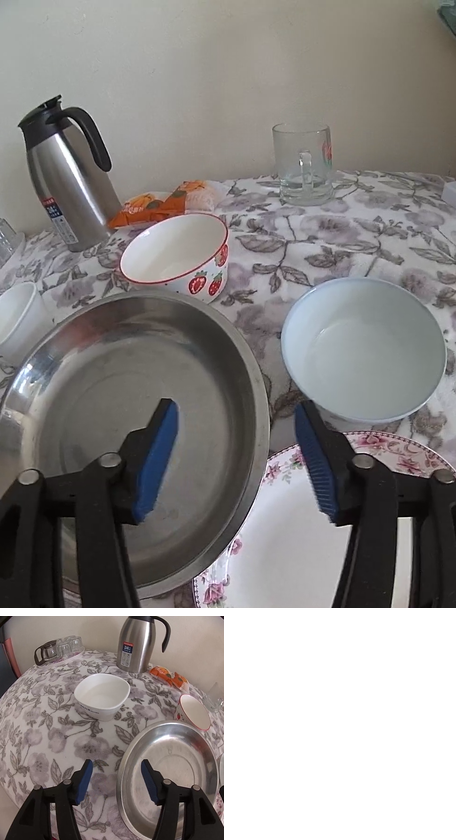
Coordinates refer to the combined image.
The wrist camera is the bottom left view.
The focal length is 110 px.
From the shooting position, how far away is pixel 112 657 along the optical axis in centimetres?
42.0

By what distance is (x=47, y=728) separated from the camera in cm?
22.7

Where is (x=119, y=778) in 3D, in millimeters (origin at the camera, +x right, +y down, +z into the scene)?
(9, 69, 132)

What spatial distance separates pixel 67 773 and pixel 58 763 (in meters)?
0.029

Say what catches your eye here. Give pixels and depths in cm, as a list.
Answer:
- steel pan [168,764]: 17.4 cm
- square white bowl [101,696]: 27.8 cm
- flower-patterned desk [47,728]: 22.7 cm

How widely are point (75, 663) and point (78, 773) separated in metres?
0.463

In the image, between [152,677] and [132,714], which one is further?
[152,677]

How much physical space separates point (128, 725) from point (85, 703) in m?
0.109

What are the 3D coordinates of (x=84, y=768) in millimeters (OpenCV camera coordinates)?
(-26, 37, 91)

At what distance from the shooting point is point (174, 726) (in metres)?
0.183

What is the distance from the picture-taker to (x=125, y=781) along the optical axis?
0.462 ft

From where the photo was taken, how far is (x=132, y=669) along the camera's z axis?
1.122 ft

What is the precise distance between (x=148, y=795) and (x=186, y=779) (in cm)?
9.2

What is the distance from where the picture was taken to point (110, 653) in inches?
17.28

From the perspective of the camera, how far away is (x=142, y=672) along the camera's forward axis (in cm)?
35.8

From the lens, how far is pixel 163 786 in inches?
2.53

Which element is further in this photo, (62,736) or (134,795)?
(62,736)

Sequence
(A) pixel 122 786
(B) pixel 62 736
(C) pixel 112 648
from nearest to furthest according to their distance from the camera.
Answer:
(A) pixel 122 786 < (B) pixel 62 736 < (C) pixel 112 648
